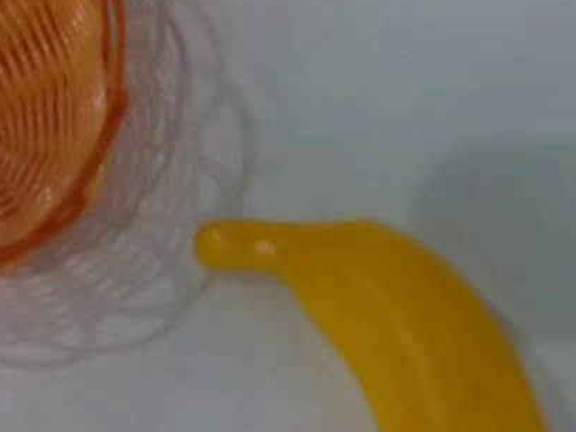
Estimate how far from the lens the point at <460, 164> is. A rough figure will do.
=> about 9 inches
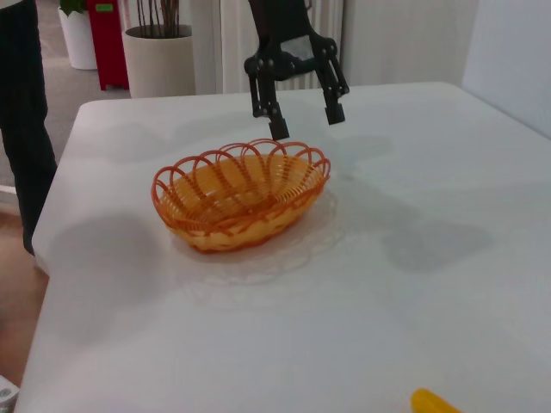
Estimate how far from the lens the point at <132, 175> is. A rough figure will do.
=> about 22 inches
